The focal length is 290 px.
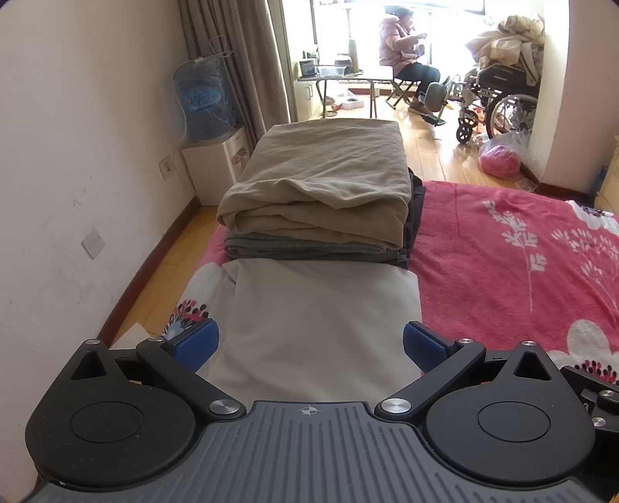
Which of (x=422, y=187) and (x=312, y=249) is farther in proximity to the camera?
(x=422, y=187)

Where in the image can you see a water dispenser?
[209, 116]

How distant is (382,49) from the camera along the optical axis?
1.926 meters

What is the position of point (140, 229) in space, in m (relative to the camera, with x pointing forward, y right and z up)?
(1.052, -0.685, 0.136)

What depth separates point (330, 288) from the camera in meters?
0.300

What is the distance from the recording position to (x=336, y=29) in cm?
193.0

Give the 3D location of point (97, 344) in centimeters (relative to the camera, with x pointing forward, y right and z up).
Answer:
(7.8, -7.2, -2.8)

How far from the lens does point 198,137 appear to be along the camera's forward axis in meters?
1.156

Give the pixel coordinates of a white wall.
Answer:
(58, 155)

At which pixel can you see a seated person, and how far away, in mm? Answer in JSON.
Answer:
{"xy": [402, 54], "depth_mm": 1896}

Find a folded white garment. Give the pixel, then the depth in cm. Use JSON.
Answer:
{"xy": [321, 325], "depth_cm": 27.6}

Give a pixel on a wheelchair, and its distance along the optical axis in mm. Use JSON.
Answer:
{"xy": [499, 101], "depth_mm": 1311}

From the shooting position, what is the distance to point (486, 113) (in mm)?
1427

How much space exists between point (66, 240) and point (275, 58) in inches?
42.66

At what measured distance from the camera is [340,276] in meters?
0.307

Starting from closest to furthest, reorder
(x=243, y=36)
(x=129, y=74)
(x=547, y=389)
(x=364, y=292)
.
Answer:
(x=547, y=389) → (x=364, y=292) → (x=129, y=74) → (x=243, y=36)

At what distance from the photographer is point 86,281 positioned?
2.690ft

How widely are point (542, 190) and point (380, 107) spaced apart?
161.5 cm

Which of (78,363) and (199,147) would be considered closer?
(78,363)

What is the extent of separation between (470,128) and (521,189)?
26.09 inches

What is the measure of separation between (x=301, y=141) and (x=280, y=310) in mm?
244

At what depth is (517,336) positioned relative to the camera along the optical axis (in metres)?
0.266
